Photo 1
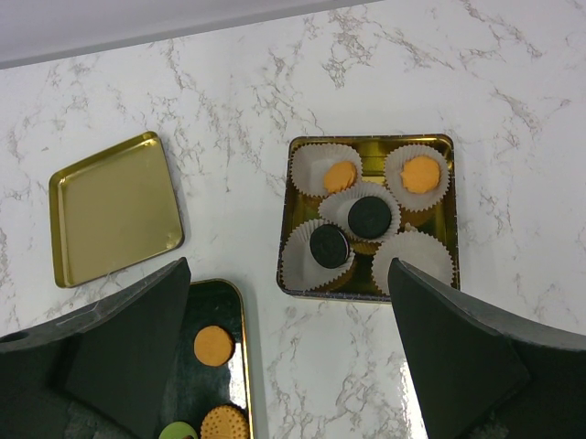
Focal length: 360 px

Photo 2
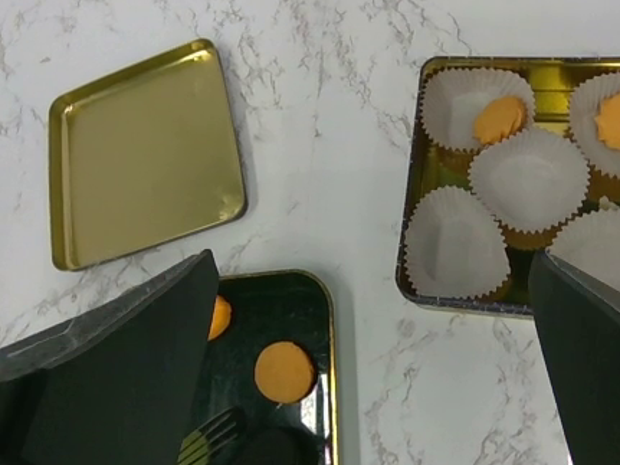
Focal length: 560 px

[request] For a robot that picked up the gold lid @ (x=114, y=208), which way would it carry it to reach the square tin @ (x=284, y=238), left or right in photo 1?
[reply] right
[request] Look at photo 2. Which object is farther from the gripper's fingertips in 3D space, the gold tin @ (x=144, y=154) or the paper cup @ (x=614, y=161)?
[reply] the gold tin
